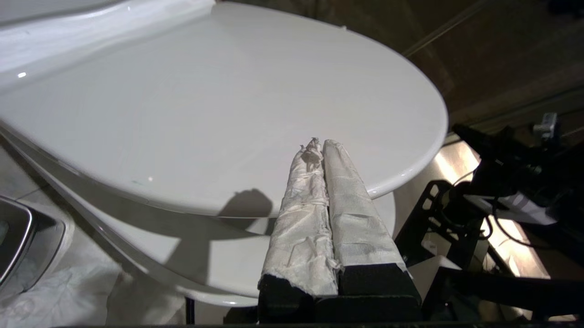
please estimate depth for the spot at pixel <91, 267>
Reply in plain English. Estimated at 74.2 centimetres.
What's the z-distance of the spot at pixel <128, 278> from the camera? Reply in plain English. Estimated at 77.3 centimetres.
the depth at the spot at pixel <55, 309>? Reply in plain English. Close to 68.1 centimetres.
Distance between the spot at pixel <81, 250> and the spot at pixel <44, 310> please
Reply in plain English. Straight line: 14.2 centimetres.
